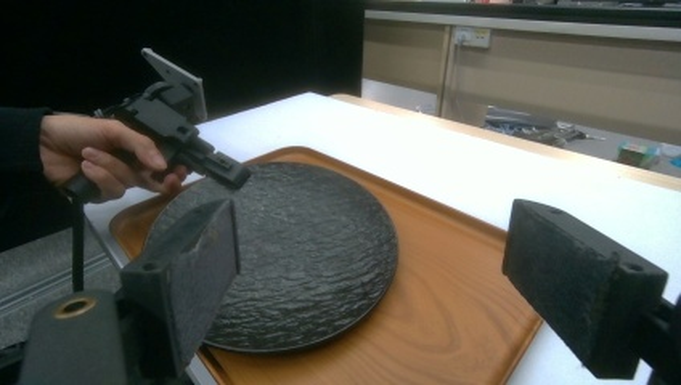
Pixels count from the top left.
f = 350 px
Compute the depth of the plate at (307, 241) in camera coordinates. About 31.9 cm
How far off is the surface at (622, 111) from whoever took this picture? About 109.1 cm
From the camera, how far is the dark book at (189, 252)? Not in the image
